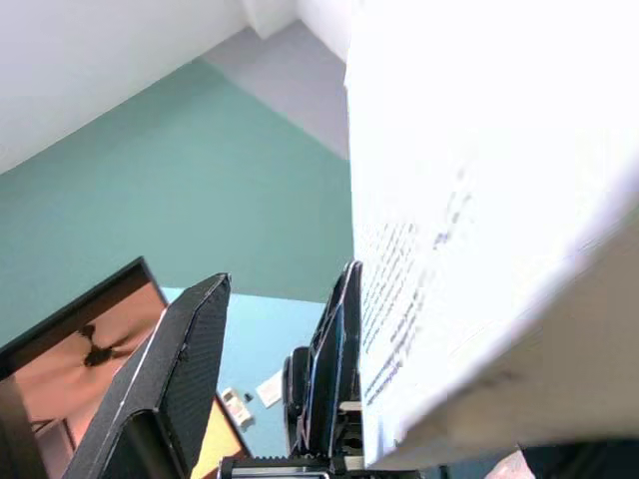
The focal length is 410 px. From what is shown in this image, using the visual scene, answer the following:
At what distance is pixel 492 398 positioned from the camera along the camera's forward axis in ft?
0.254

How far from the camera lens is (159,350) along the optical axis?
0.076 metres

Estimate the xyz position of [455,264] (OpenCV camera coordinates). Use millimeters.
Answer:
(29, 7, 86)

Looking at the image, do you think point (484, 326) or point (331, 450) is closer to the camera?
point (484, 326)

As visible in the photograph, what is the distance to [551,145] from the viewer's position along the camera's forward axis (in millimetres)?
72

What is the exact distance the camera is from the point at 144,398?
6.7 cm

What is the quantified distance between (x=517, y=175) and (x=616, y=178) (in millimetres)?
16

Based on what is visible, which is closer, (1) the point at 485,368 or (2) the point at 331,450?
(1) the point at 485,368

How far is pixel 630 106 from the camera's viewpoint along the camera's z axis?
0.065 m

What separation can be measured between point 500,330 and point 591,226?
23 mm

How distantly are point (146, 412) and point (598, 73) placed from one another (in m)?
0.093

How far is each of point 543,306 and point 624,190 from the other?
22mm

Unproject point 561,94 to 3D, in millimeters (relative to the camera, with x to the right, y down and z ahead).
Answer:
(43, -24, 70)

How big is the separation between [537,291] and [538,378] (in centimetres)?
1.9

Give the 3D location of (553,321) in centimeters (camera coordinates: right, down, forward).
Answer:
(4.1, 1.5, 7.0)

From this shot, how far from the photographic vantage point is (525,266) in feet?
0.236

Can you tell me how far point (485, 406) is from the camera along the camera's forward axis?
0.076 metres

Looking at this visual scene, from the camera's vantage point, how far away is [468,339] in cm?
7.7

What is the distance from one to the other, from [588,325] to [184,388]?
0.237ft

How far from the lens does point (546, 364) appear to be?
75mm
